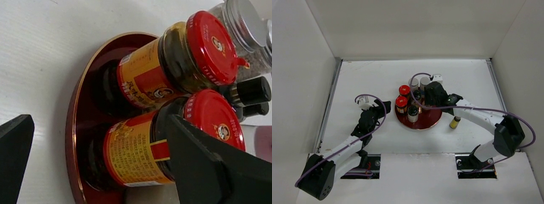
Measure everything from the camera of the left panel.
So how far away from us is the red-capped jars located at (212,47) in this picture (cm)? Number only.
22.6

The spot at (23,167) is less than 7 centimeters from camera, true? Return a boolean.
False

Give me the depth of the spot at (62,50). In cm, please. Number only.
29.1

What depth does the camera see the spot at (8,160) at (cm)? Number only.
10.8

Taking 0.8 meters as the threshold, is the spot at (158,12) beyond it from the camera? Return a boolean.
False

